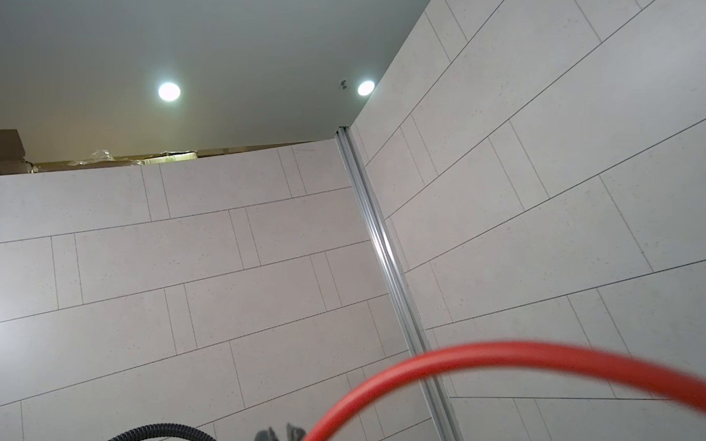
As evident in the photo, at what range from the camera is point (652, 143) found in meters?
0.459

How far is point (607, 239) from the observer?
1.635 feet

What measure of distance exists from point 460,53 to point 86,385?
798mm

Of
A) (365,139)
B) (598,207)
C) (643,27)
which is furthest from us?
(365,139)

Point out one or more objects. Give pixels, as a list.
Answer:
- red wire (504, 355)

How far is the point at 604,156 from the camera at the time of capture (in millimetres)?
495

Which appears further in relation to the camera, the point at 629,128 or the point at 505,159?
the point at 505,159

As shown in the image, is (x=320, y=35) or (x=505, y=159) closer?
(x=505, y=159)

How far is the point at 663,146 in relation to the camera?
0.454m

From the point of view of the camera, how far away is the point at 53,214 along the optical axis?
1.820 feet

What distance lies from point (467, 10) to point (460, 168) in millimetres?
227

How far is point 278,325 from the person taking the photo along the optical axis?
26.33 inches

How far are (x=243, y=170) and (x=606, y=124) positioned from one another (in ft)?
2.003

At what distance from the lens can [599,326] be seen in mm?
515

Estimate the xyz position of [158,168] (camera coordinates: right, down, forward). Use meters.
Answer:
(-0.416, -0.105, 0.684)

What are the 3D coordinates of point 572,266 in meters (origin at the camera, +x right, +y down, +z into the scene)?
(0.283, 0.061, 0.532)

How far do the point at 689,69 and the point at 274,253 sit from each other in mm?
609

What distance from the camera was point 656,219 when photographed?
0.462 m
